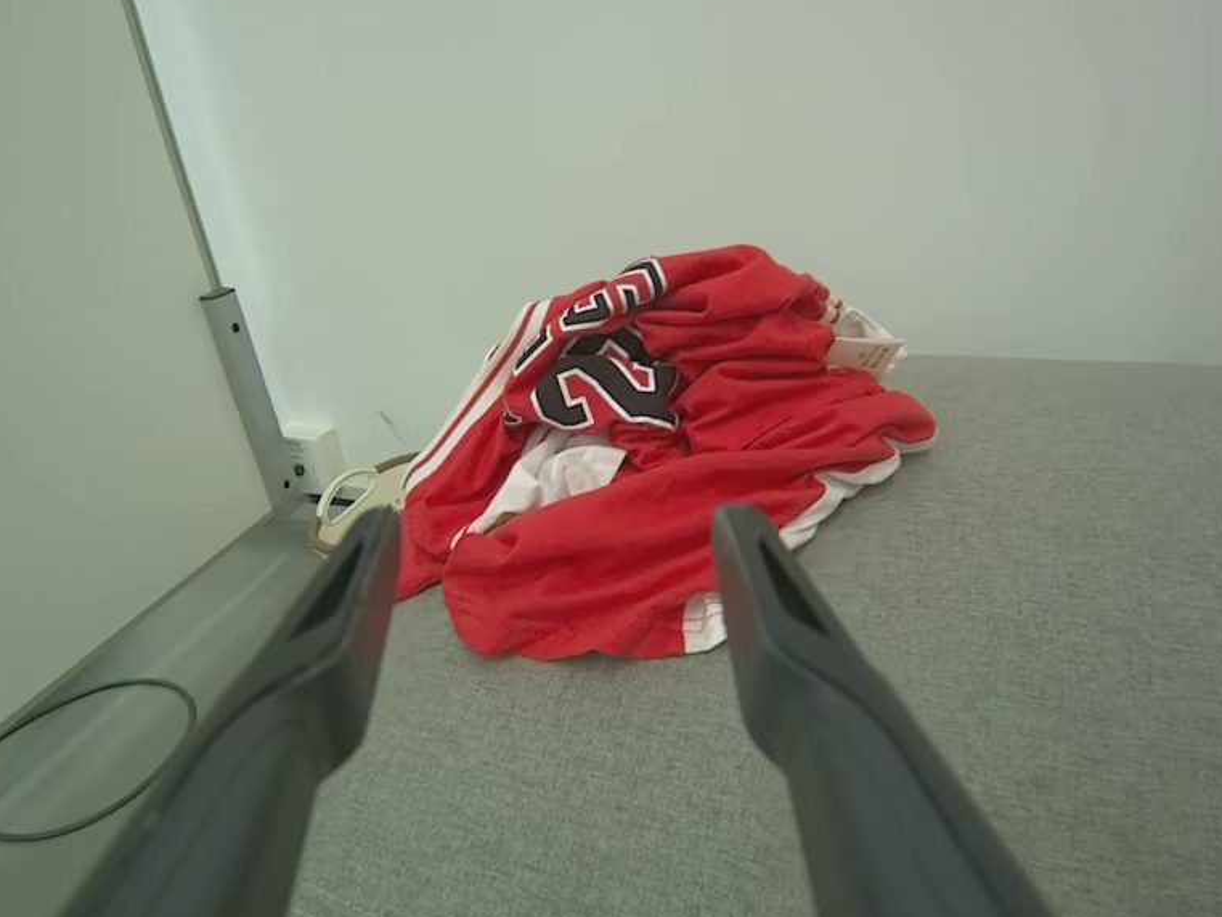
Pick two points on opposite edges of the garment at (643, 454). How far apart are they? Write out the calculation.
Physical span ≈ 23.7 cm
Endpoints: (458, 630), (822, 285)
Span in pixels = √((822 − 458)² + (630 − 285)²) = 502 px
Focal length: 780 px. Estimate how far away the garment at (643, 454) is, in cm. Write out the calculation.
Depth = focal length × physical span / span in pixels = 780 × 23.7 / 502 = 36.8 cm
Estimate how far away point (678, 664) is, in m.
0.293
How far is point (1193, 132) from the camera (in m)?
0.534
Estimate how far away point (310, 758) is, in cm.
7.9
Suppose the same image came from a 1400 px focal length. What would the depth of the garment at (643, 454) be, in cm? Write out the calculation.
Depth = focal length × physical span / span in pixels = 1400 × 23.7 / 502 = 66.1 cm
